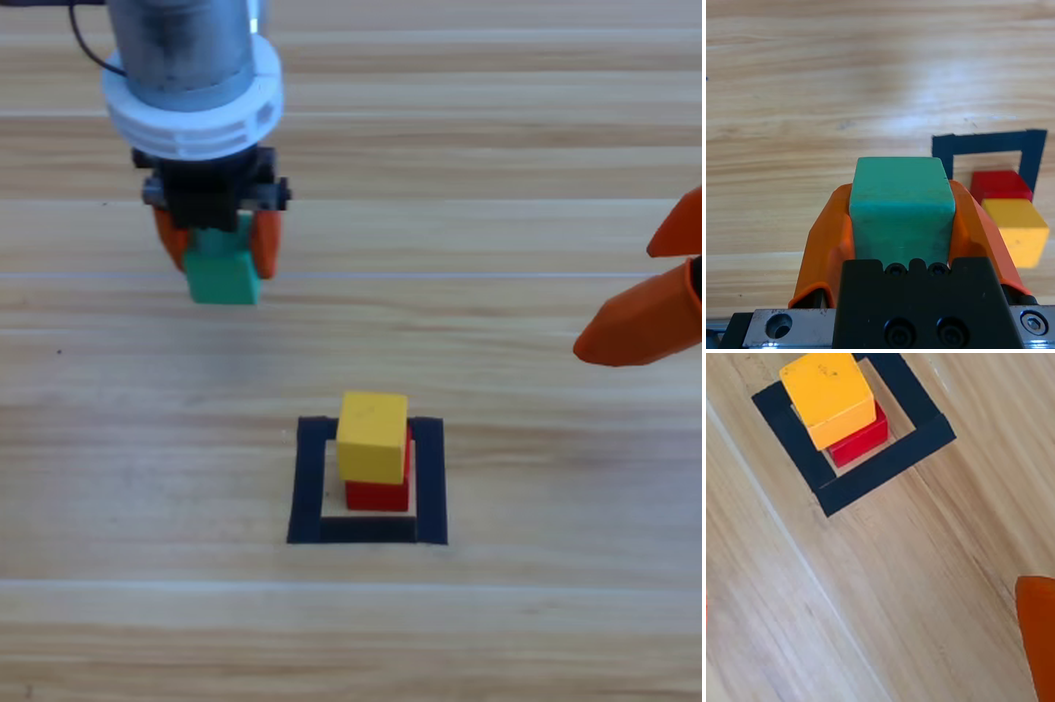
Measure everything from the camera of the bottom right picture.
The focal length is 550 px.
What's the range from the camera to the yellow cube at pixel column 831, row 389?
[A] 640 millimetres [B] 1403 millimetres [C] 292 millimetres
C
What's the minimum gripper opening that fits around the yellow cube at pixel column 831, row 389?
[A] 85 millimetres [B] 41 millimetres [C] 178 millimetres
B
